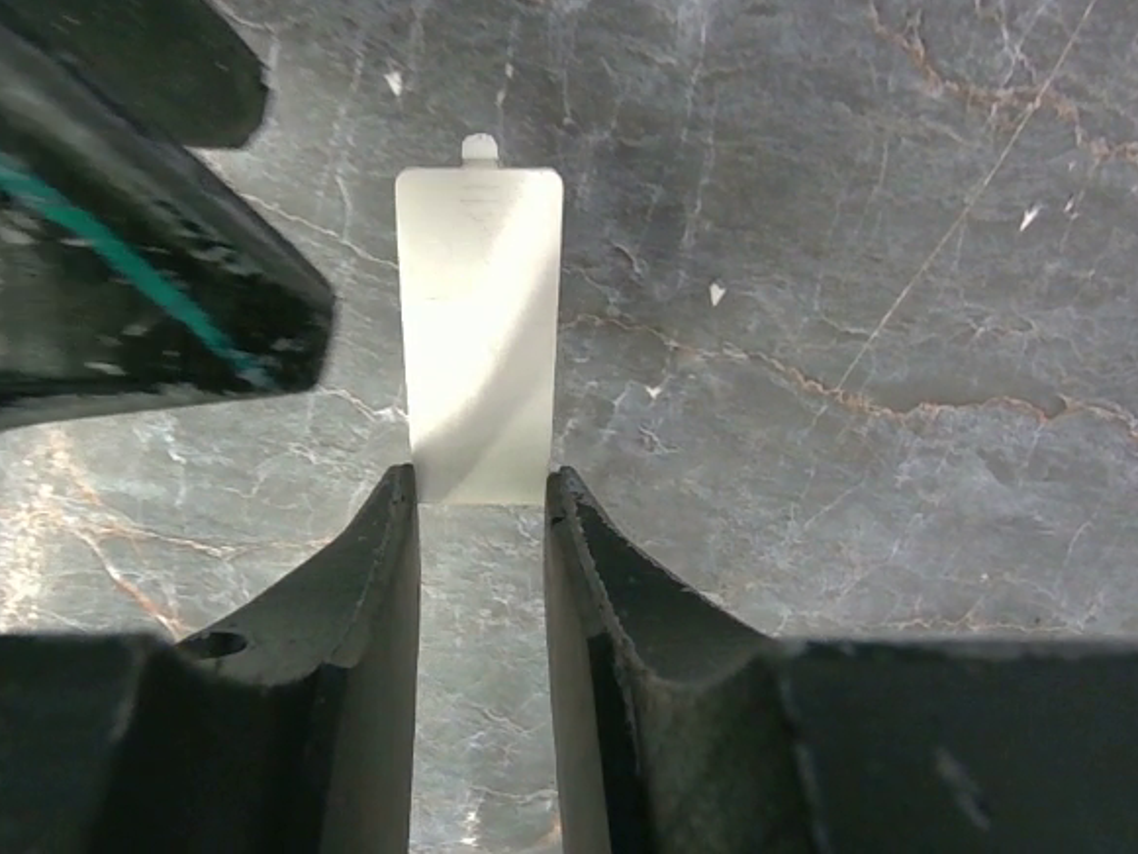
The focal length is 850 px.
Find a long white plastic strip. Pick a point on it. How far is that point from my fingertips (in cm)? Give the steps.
Where the fingertips would meet: at (486, 482), depth ≈ 15.0 cm
Long white plastic strip: at (478, 212), depth ≈ 12.2 cm
Forward = object depth − fingertip depth = 12.2 − 15.0 = -2.8 cm
Right of the fingertips ≈ -0.1 cm
Down from the fingertips ≈ -4.2 cm
Total distance = √(forward² + right² + down²) = √((-2.8)² + (-0.1)² + (-4.2)²) = 5.0 cm
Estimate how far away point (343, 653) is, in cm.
7.1
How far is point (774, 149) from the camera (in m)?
0.152
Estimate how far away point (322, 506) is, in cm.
19.4
